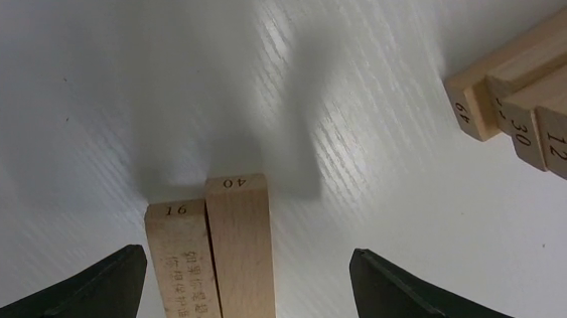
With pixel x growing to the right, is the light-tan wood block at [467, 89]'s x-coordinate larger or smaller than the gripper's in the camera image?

larger

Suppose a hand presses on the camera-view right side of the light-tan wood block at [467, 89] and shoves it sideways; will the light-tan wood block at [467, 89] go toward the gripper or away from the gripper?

toward the gripper

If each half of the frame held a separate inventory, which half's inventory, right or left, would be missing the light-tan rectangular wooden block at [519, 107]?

left

